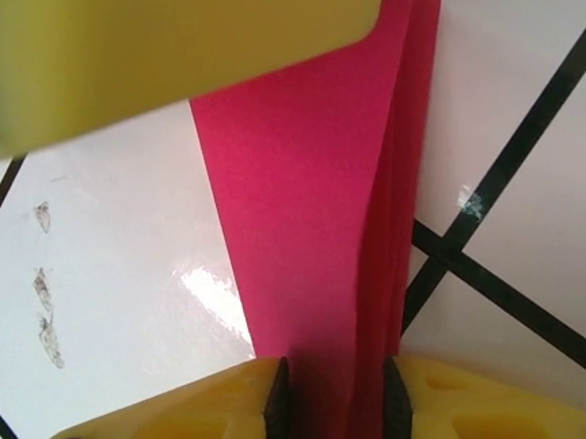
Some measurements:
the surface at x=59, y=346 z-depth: 13 cm
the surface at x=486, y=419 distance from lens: 7 cm
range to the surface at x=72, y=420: 13 cm
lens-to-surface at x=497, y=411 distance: 7 cm
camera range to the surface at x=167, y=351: 12 cm
